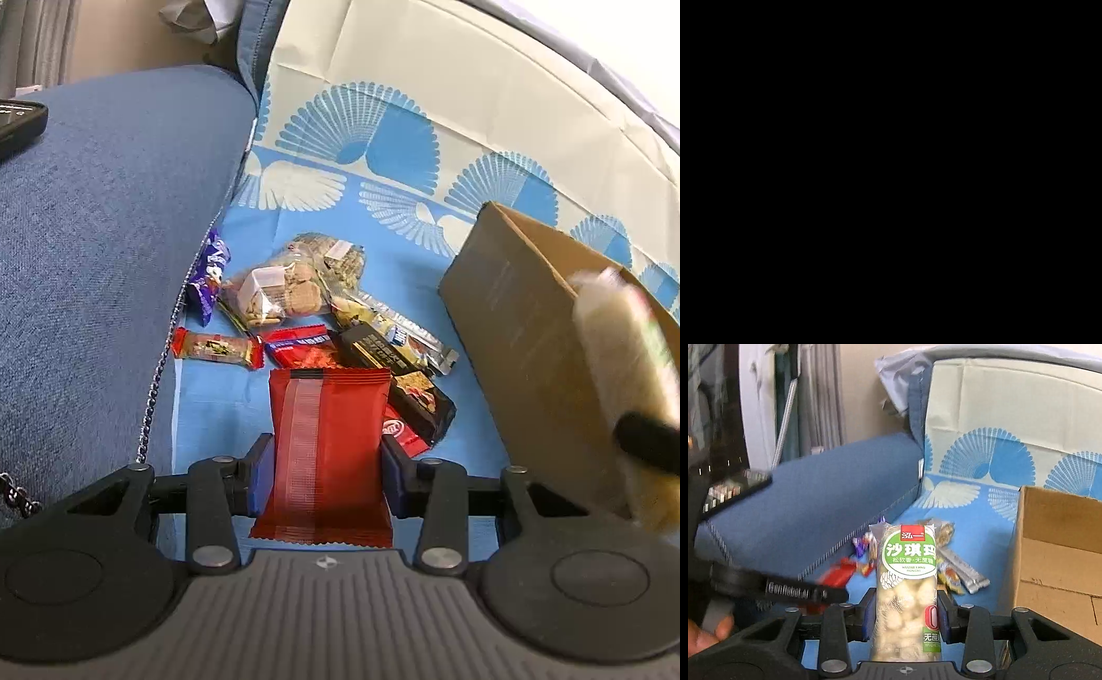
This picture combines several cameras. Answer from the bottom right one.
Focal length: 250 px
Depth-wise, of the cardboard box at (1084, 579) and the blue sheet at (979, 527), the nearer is the cardboard box.
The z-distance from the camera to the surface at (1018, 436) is 59.1 cm.
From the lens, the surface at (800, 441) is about 86.8 cm away.
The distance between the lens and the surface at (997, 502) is 61.7 cm.
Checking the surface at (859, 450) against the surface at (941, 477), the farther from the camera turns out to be the surface at (941, 477).
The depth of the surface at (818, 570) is 36.4 cm.
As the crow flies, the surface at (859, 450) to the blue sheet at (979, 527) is 31.3 cm.
